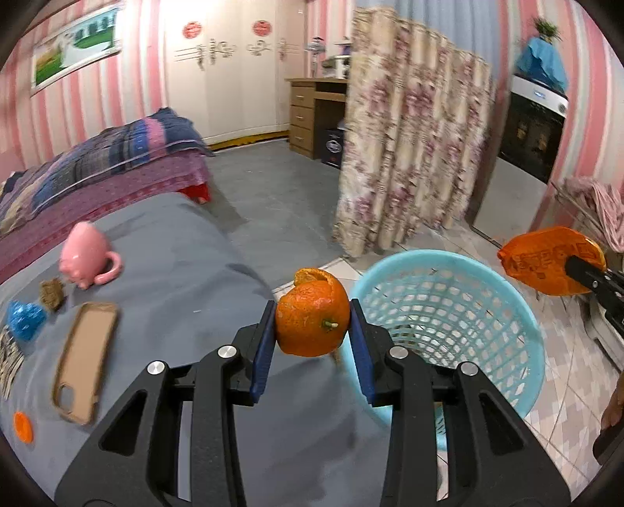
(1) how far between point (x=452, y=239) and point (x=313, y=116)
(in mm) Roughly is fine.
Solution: about 1442 mm
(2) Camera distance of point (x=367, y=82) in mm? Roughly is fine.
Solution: about 572 mm
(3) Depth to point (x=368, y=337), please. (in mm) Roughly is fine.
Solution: about 86 mm
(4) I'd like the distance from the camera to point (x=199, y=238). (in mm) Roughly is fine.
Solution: about 315 mm
